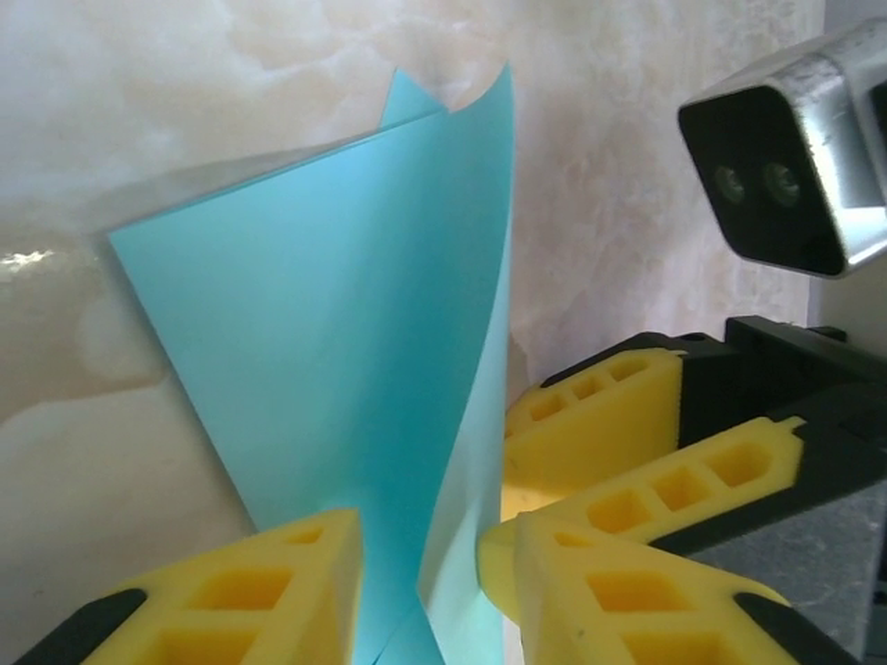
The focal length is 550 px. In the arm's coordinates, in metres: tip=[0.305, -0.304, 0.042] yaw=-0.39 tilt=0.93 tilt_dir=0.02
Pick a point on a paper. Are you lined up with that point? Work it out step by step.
Paper: pixel (325, 298)
Going straight down, the gripper lands at: (342, 496)
Gap right in the picture ≈ -0.004 m
Gap up in the picture ≈ 0.041 m
Picture right, in the arm's axes = (cos(yaw), sin(yaw)) = (cos(-0.39), sin(-0.39)) = (0.925, -0.380)
Picture up, in the arm's axes = (-sin(yaw), cos(yaw)) = (0.380, 0.925)
Move = gap right × picture right + gap up × picture up = -0.004 × (0.925, -0.380) + 0.041 × (0.380, 0.925) = (0.012, 0.039) m
New position = tip + move = (0.305, -0.304) + (0.012, 0.039) = (0.317, -0.265) m
Length of the move = √(0.012² + 0.039²) = 0.041 m
Lined up (within 0.02 m)? 0.041 ≥ 0.02, so no
